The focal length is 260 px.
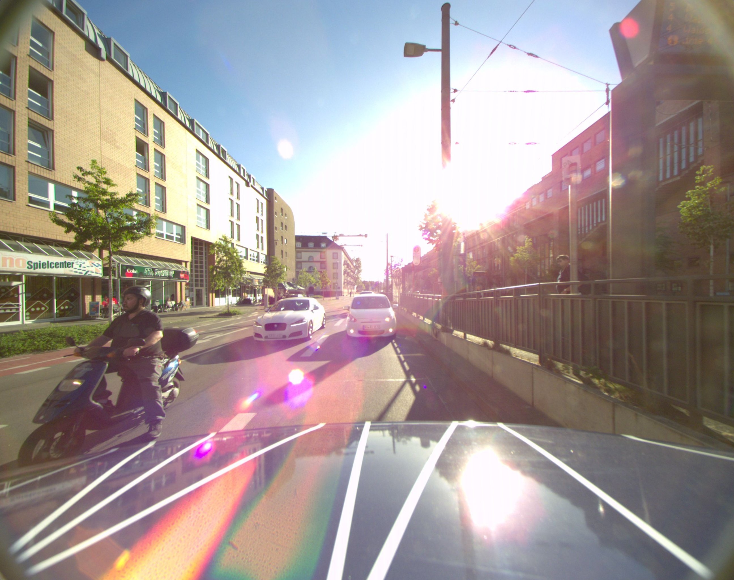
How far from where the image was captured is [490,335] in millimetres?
4258

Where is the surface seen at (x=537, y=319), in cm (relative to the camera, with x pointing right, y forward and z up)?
(202, 309, -32)

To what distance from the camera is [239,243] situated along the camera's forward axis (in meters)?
34.3

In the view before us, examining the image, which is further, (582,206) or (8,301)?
(8,301)

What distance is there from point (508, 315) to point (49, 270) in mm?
21309

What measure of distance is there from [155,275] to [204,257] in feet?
28.5

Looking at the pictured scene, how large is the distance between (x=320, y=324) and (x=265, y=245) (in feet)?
120

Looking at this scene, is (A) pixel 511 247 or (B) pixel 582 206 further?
(A) pixel 511 247

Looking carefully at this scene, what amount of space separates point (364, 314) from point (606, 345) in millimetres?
6936

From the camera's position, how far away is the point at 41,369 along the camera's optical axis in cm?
665

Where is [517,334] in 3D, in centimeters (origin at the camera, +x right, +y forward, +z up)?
(201, 347, -56)

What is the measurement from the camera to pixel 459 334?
5.87m

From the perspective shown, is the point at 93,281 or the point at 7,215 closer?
the point at 7,215

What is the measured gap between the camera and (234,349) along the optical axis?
8.38 meters

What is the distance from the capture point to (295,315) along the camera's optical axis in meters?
8.97

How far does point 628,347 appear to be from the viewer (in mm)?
1982

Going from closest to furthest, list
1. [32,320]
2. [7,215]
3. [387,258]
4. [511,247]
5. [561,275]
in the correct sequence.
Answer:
[561,275] → [7,215] → [32,320] → [387,258] → [511,247]

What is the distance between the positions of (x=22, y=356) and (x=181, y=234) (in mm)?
19165

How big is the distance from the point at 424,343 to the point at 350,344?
7.85 ft

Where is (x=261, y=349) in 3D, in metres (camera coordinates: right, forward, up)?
(-3.36, 8.07, -1.77)

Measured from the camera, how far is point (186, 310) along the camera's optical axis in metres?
25.0

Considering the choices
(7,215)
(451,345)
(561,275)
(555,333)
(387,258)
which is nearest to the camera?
(555,333)

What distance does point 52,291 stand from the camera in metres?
14.9
